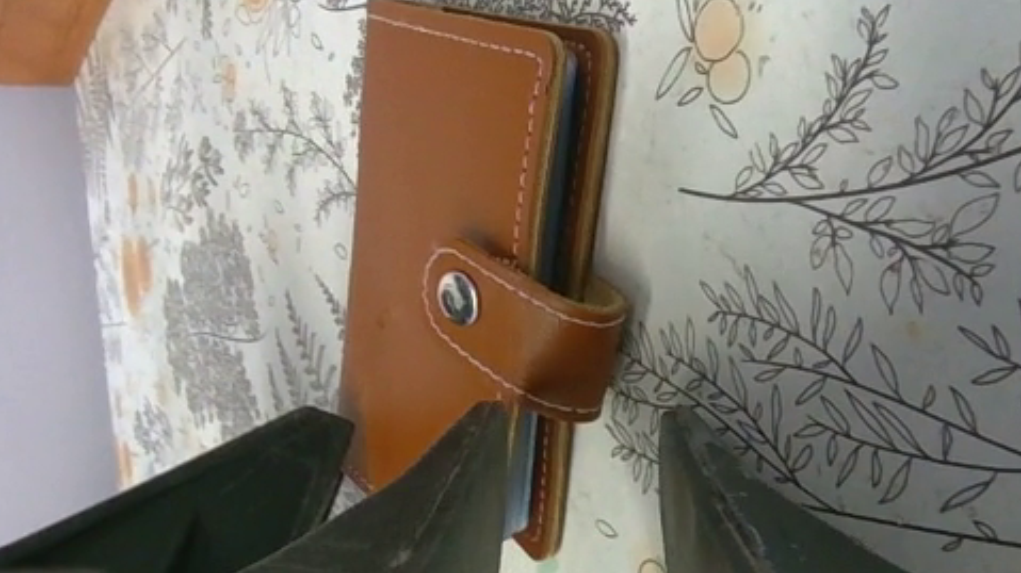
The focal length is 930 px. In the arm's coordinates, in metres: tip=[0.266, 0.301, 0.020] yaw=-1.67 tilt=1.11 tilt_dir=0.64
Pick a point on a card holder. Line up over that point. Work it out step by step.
Card holder: at (470, 335)
Going straight down, the gripper lands at: (655, 413)
Gap right in the image ≈ -0.024 m
Gap up in the image ≈ 0.012 m
Image right, in the arm's axes = (cos(yaw), sin(yaw)) = (cos(-1.67), sin(-1.67)) = (-0.099, -0.995)
Image up, in the arm's axes = (-sin(yaw), cos(yaw)) = (0.995, -0.099)
Move = gap right * image right + gap up * image up = -0.024 * (-0.099, -0.995) + 0.012 * (0.995, -0.099) = (0.014, 0.023) m
Target = tip + move = (0.266, 0.301) + (0.014, 0.023) = (0.280, 0.324) m
Length of the move = sqrt(0.014^2 + 0.023^2) = 0.027 m
Already lined up (within 0.02 m)? 0.027 >= 0.02, so no
